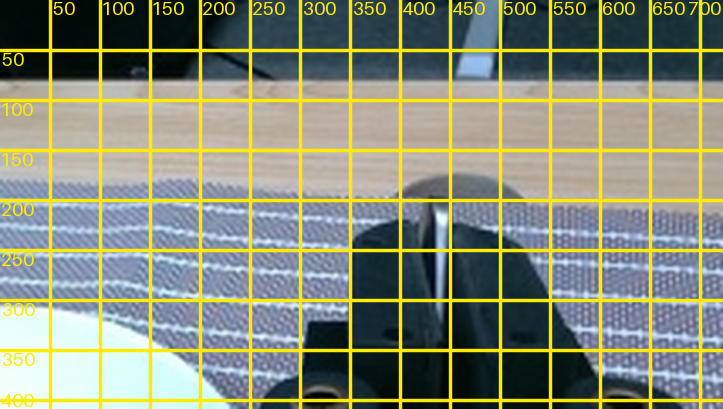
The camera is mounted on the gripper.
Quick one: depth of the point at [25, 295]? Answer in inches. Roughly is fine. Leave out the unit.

9

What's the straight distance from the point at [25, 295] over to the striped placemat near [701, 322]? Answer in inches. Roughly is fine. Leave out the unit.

8

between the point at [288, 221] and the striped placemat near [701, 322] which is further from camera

point at [288, 221]

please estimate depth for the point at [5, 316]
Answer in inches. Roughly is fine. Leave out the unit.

8

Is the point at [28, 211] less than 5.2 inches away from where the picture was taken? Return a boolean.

False

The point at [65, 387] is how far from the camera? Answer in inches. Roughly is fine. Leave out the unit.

8

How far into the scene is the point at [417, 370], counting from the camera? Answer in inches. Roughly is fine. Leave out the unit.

3

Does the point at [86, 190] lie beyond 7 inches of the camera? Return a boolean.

True

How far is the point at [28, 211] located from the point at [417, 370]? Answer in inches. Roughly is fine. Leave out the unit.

9

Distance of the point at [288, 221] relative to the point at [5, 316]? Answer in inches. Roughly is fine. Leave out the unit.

4

